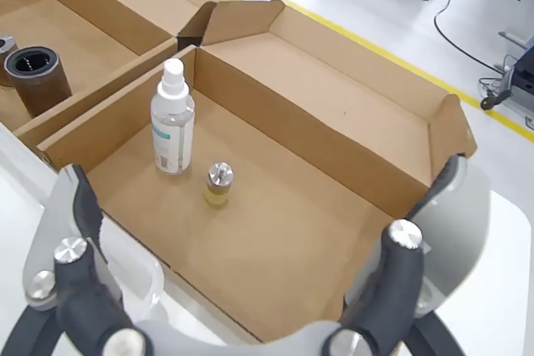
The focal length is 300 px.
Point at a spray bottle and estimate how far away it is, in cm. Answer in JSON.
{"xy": [172, 121], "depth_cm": 26.8}
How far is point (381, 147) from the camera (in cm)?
34.0
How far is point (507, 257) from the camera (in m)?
0.361
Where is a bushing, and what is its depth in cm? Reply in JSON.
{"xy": [35, 78], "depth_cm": 29.7}
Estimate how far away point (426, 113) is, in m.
0.476
